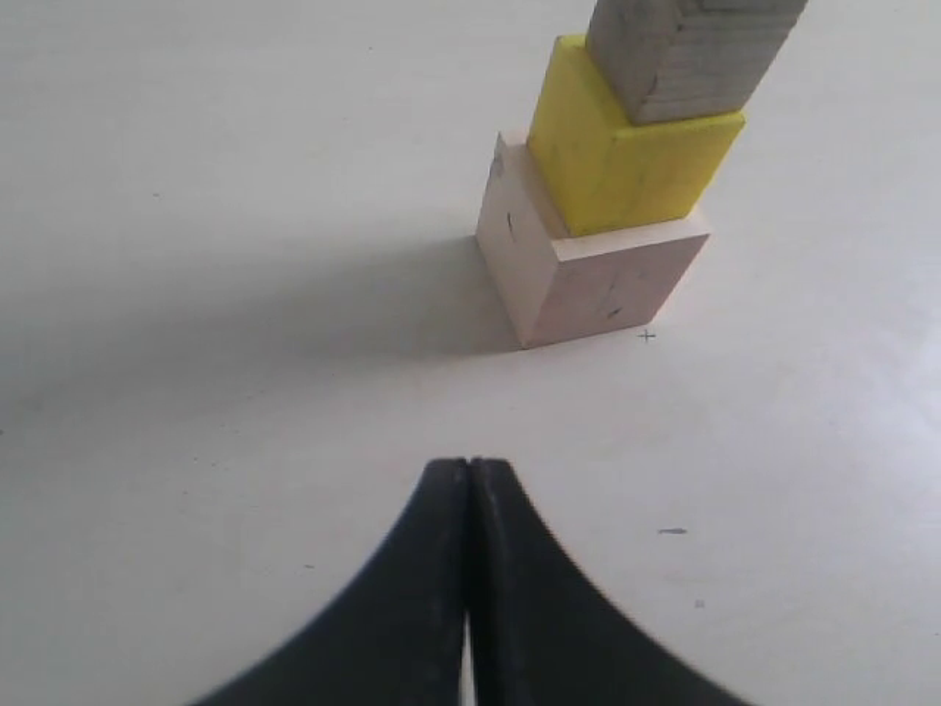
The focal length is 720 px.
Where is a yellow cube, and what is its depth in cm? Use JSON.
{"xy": [615, 175], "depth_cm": 29.4}
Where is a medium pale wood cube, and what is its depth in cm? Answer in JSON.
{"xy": [566, 287], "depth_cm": 33.5}
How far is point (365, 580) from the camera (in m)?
0.08
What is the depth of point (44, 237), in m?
0.37
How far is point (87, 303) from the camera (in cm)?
35.3
